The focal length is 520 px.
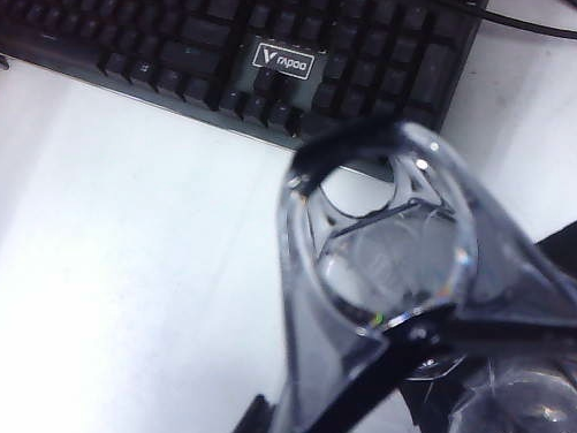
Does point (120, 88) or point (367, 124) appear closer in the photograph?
point (367, 124)

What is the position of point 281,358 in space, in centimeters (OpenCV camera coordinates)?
(-0.4, 9.2, 34.2)

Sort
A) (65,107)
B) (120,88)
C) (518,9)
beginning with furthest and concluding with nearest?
(65,107) > (120,88) > (518,9)

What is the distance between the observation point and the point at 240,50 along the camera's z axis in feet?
1.145

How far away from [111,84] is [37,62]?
0.079 m

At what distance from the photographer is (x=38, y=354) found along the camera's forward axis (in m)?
0.405

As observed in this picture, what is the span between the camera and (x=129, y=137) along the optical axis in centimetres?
41.3

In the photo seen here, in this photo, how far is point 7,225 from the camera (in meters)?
0.437

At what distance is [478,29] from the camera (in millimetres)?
335

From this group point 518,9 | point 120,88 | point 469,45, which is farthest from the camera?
point 120,88

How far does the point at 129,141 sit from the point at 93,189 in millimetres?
46

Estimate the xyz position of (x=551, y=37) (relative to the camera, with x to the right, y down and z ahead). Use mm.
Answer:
(167, -114, 320)

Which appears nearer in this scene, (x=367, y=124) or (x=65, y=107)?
(x=367, y=124)

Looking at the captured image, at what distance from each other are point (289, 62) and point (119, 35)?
13.6cm

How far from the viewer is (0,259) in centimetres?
43.2

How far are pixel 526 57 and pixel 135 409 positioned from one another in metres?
0.348

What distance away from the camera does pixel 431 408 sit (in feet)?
1.002

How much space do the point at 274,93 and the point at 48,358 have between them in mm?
254

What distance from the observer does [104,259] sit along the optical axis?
1.315 ft

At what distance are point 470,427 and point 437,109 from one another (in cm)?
16.5

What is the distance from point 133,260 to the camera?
39.2 cm

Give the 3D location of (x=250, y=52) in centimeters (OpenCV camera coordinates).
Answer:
(-2.5, -10.9, 34.6)

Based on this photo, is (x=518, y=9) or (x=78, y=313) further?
(x=78, y=313)
